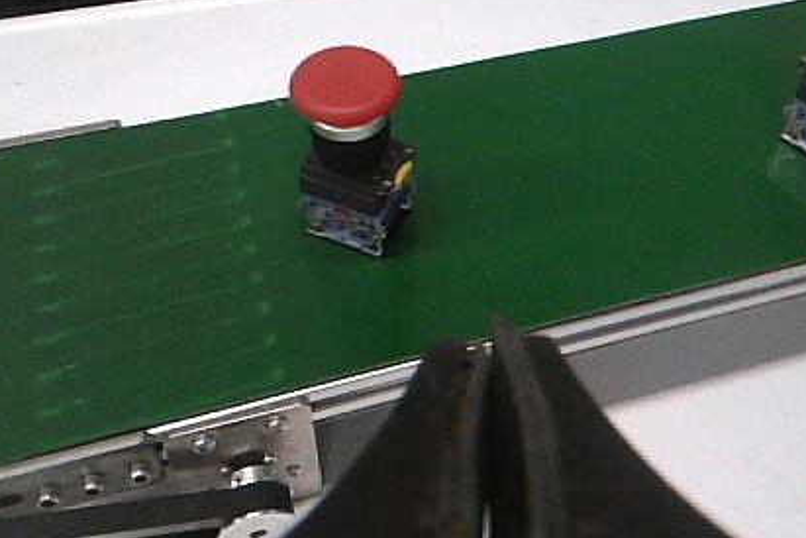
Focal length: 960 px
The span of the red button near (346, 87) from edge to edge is 3.6 cm.
